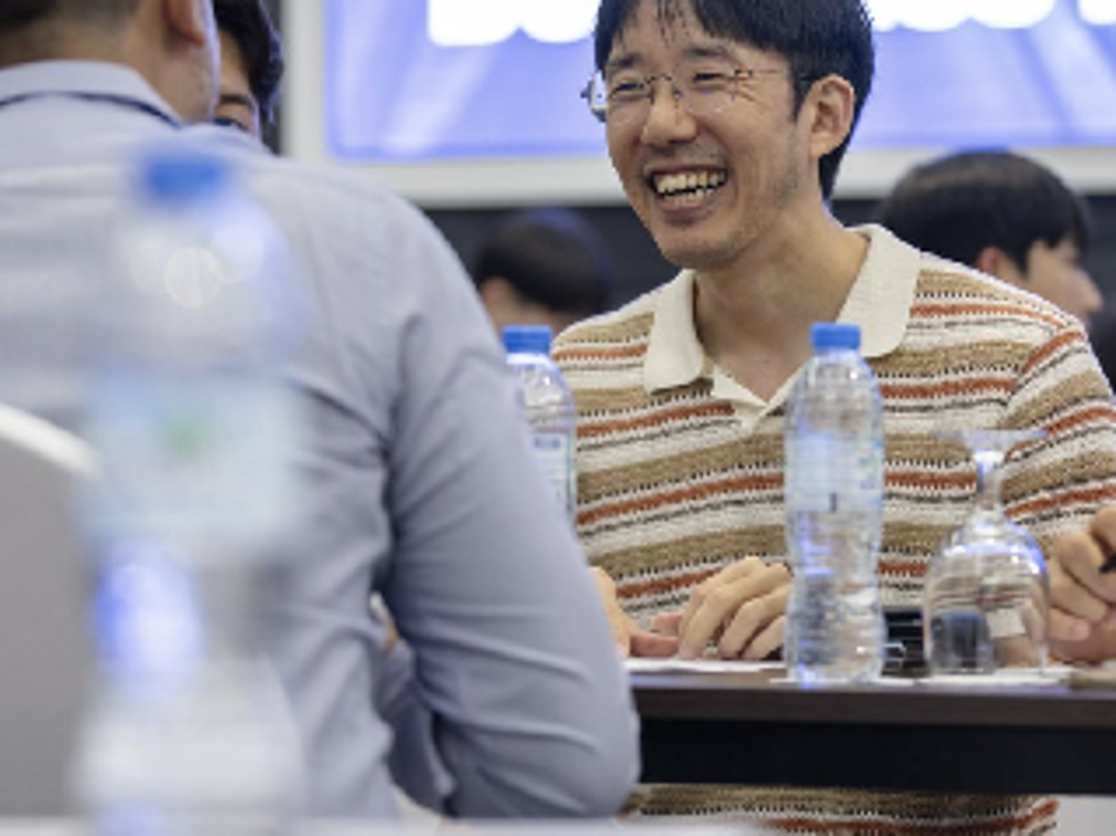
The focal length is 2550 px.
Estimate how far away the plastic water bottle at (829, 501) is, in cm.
223.0
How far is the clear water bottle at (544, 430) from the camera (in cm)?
253.1
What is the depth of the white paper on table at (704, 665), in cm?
217.2
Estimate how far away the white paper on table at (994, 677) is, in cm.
201.8
